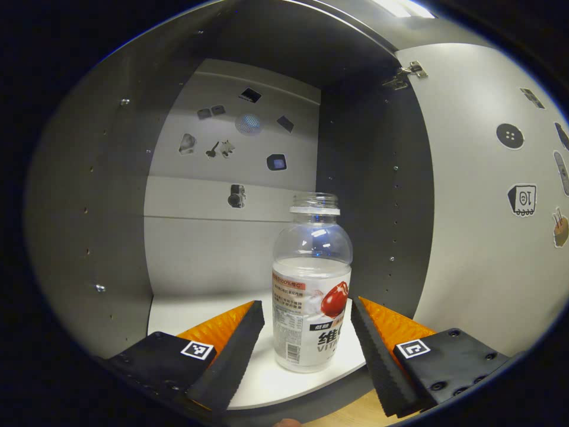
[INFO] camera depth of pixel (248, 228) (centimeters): 33.5
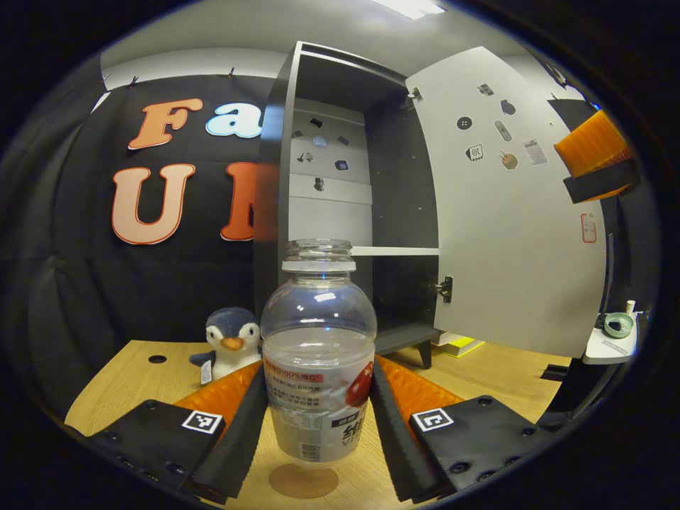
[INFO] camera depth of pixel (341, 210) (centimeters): 63.5
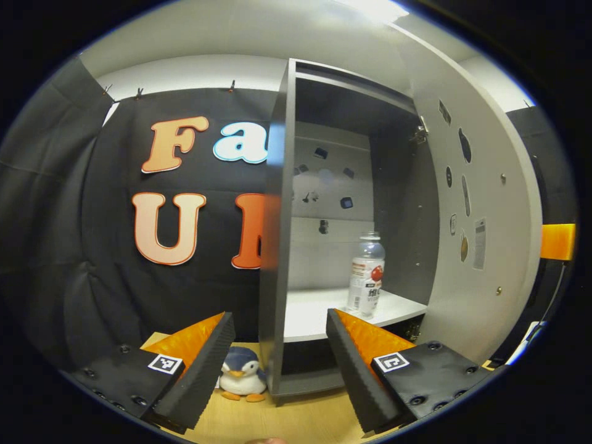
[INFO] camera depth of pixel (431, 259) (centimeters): 35.6
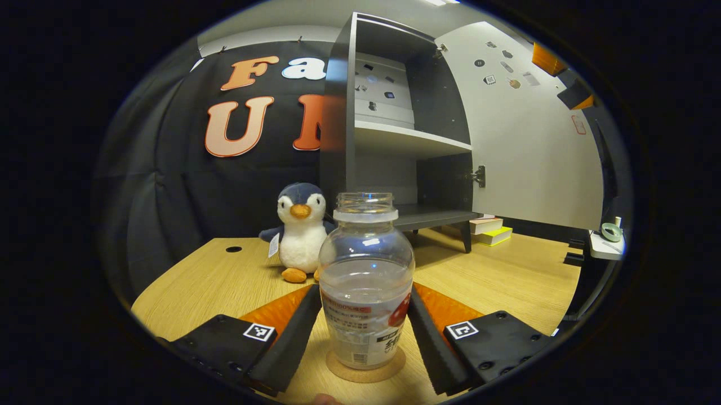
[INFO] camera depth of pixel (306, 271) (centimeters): 34.3
